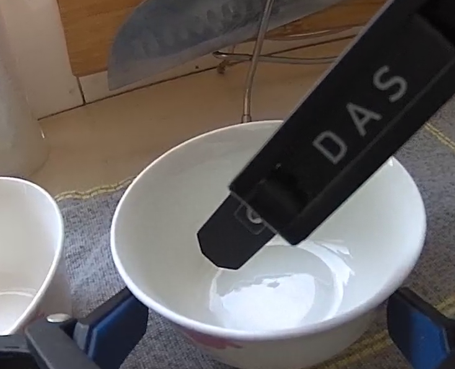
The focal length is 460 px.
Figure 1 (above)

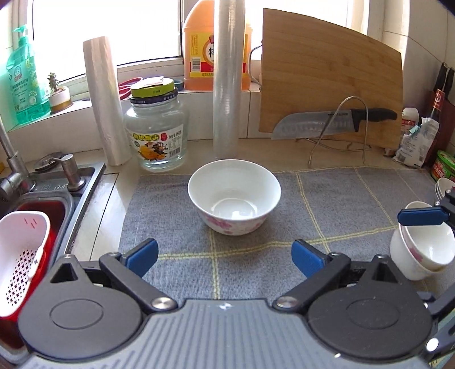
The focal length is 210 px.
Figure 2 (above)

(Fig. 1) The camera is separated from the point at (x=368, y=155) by 7.6 centimetres.
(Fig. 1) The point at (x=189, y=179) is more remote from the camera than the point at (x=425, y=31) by 12.4 centimetres.
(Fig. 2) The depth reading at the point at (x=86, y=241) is 24.2 centimetres.
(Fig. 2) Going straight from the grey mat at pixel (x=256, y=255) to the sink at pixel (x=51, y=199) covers 37.9 centimetres.
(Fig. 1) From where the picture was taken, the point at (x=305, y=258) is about 18.6 centimetres away.
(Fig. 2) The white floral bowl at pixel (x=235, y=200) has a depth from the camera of 30.1 centimetres.
